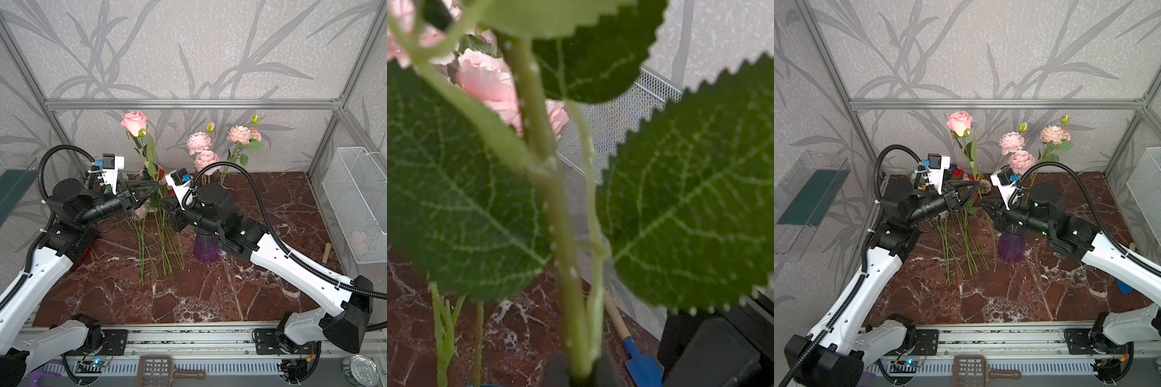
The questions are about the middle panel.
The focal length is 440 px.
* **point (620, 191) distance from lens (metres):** 0.08
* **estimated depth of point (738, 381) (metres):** 0.14
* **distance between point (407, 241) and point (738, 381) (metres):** 0.11
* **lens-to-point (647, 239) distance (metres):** 0.08
